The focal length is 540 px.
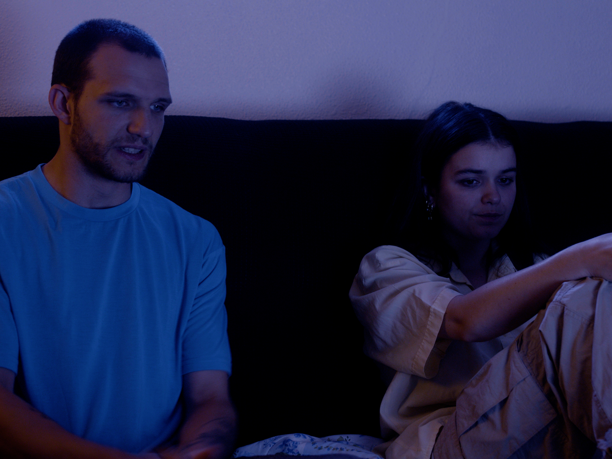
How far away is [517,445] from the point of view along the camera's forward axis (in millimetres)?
902

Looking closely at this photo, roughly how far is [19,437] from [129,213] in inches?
15.8

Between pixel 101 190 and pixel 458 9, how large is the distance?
1.21m

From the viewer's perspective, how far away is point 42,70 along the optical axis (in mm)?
1257

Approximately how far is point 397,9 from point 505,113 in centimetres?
46

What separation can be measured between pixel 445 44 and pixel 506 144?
0.50 metres

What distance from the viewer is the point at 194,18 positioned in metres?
1.36

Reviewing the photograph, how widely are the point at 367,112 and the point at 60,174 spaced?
3.01 feet

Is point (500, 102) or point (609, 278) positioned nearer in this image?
point (609, 278)

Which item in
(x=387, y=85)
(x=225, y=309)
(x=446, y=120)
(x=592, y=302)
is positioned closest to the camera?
(x=592, y=302)

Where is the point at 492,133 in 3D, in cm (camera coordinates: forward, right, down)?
(124, 42, -21)

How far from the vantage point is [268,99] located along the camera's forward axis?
1447 mm

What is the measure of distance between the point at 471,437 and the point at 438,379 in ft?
0.66

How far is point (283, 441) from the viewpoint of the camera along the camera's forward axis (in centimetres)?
105

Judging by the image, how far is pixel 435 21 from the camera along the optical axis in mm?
1596

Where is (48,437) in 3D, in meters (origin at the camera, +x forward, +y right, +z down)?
(0.72, -0.35, 0.28)

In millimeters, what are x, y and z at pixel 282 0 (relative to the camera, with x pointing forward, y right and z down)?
(1440, -64, -611)

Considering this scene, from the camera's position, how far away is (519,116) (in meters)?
1.70

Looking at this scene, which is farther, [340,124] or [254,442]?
[340,124]

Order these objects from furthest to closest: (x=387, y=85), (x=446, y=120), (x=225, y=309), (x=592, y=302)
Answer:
(x=387, y=85) > (x=446, y=120) > (x=225, y=309) > (x=592, y=302)

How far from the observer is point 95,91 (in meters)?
0.90

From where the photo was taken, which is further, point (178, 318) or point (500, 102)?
point (500, 102)

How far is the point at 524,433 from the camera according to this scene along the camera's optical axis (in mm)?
898
